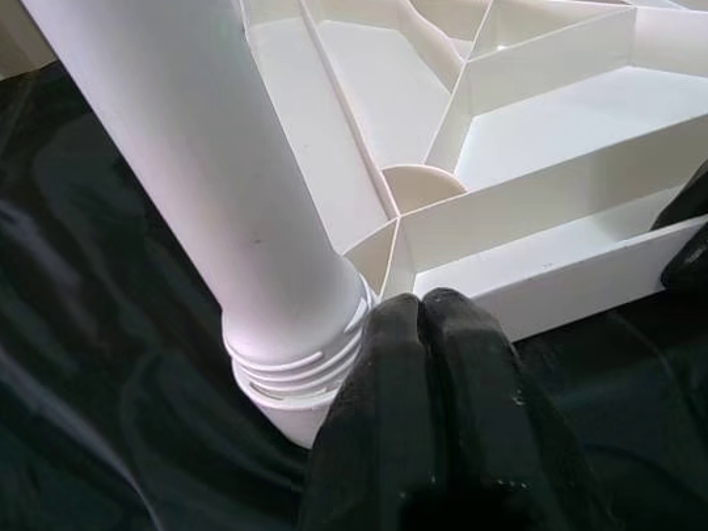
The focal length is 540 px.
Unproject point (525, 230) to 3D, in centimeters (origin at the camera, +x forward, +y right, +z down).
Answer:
(22.2, 7.2, -1.5)

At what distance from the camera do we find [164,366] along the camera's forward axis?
0.250 metres

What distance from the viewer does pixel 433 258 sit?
22.2 centimetres

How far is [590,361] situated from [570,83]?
168 mm

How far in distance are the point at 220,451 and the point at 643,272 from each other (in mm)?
173

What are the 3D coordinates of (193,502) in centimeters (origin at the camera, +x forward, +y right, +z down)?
(19.9, -6.0, 8.9)

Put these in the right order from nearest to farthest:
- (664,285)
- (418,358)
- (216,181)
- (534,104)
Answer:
(418,358), (216,181), (664,285), (534,104)

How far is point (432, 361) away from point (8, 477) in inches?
9.24

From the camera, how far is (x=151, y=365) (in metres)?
0.252

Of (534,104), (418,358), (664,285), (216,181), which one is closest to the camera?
(418,358)

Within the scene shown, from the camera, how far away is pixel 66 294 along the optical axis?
0.308 m

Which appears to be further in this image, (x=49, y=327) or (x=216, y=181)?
(x=49, y=327)

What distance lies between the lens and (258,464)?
0.203m

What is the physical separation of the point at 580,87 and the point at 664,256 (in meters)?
0.138

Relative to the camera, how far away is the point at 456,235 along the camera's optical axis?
0.217 metres

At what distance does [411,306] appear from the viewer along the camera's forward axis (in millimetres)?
90

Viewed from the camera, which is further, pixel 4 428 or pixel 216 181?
pixel 4 428

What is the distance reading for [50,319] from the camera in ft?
0.974

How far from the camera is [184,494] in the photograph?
20.2 cm

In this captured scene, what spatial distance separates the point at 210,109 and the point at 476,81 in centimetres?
21.1

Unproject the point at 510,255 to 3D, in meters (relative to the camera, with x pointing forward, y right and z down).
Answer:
(0.219, 0.065, -0.004)
